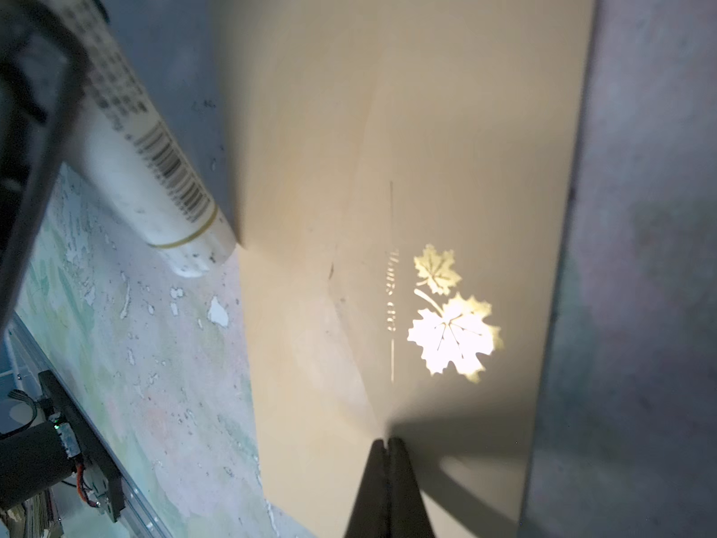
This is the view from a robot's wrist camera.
- What's the depth of the spot at pixel column 357, row 402 in this frame?
(A) 5 cm (B) 22 cm (C) 47 cm (D) 10 cm
- (D) 10 cm
- Which has more distance from the camera: the spot at pixel column 361, row 253 or the spot at pixel column 118, row 350?
(A) the spot at pixel column 118, row 350 (B) the spot at pixel column 361, row 253
- (A) the spot at pixel column 118, row 350
- distance camera the spot at pixel column 245, row 348
(A) 27 cm (B) 113 cm (C) 14 cm (D) 56 cm
- (C) 14 cm
- Next, the distance between the spot at pixel column 596, row 232 and the spot at pixel column 544, row 312.
(A) 9 cm (B) 2 cm (C) 5 cm (D) 3 cm
- (B) 2 cm
- Compare the spot at pixel column 596, row 232 with the spot at pixel column 362, row 115: which one is closer to the camera?
(A) the spot at pixel column 362, row 115 (B) the spot at pixel column 596, row 232
- (B) the spot at pixel column 596, row 232
- Now find how far the spot at pixel column 357, row 402 is from the spot at pixel column 361, row 253. Report lengths in centimeters. Roughly is fine.
- 5 cm
